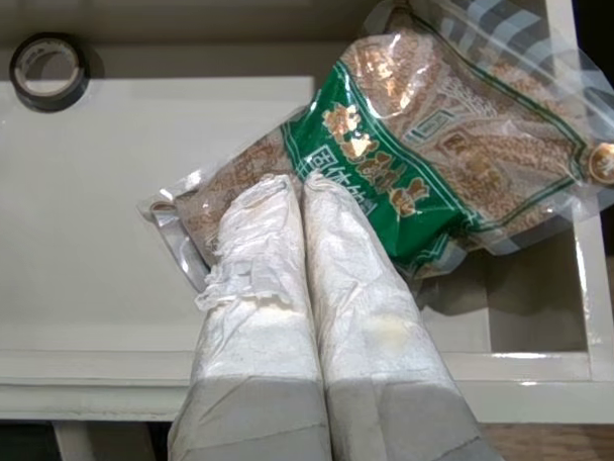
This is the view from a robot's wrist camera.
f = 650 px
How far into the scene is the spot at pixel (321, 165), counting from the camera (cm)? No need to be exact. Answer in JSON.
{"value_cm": 43}
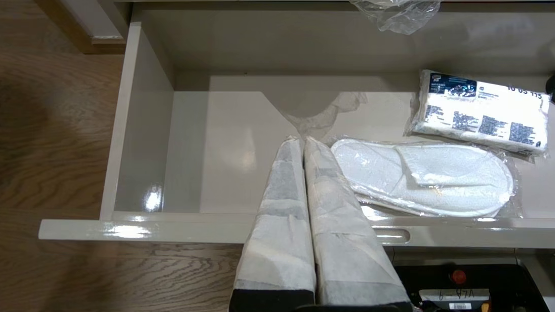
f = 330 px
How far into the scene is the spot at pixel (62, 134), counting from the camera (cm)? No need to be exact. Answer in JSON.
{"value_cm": 104}
